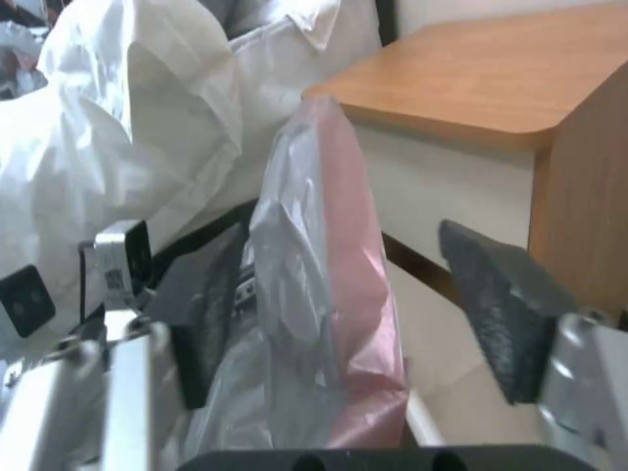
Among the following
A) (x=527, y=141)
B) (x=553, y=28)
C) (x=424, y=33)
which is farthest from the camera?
(x=424, y=33)

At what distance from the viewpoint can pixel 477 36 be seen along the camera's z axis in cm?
50.1

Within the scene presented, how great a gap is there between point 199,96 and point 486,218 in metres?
0.325

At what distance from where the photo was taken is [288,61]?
1.537ft

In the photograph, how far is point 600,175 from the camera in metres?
0.339

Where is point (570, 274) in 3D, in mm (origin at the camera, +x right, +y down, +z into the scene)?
(301, 35, 369)

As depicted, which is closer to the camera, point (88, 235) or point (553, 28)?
point (88, 235)

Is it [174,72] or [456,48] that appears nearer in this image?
[174,72]

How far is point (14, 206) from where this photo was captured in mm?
311

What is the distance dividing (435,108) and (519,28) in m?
0.244

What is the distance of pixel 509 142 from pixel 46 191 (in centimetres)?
44.7

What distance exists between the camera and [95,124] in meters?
0.336

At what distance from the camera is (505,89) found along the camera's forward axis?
331 millimetres

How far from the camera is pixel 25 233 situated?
0.317 metres

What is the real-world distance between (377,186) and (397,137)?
0.083m

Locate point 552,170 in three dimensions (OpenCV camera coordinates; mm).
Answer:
(209, -43, 276)

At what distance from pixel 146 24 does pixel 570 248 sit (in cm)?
47.1

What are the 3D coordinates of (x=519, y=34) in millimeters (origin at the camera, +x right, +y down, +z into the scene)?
(293, -216, 451)

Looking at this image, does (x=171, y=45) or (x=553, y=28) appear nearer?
(x=171, y=45)

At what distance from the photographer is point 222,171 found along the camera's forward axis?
39.3 centimetres

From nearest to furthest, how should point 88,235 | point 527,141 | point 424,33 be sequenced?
point 527,141 < point 88,235 < point 424,33

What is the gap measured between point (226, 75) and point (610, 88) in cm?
39.2

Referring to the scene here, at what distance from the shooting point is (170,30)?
0.308 meters
